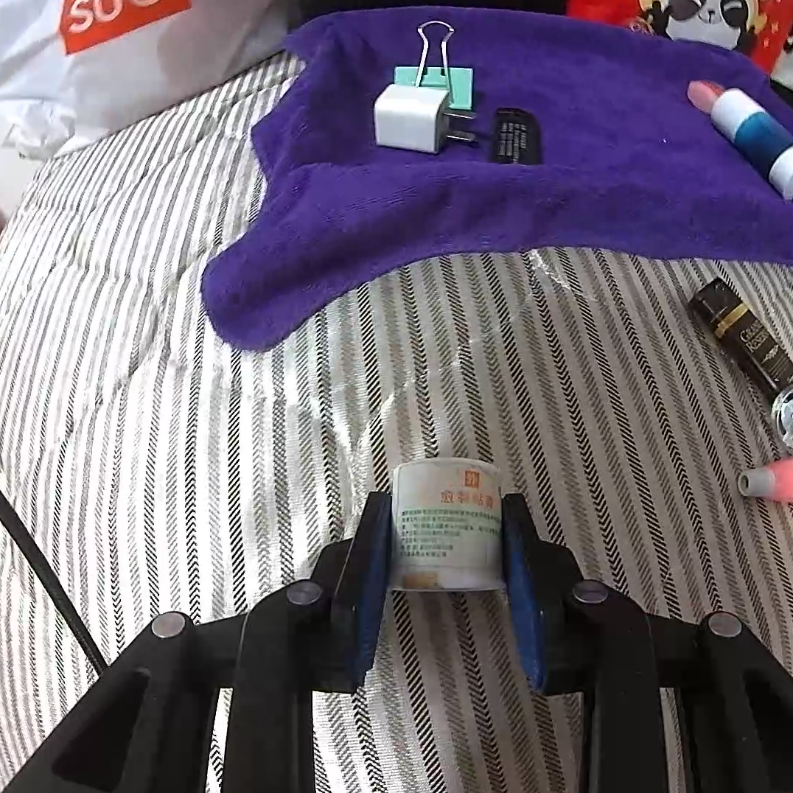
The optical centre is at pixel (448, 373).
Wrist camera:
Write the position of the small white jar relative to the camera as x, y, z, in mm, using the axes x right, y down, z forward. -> 0, 29, 100
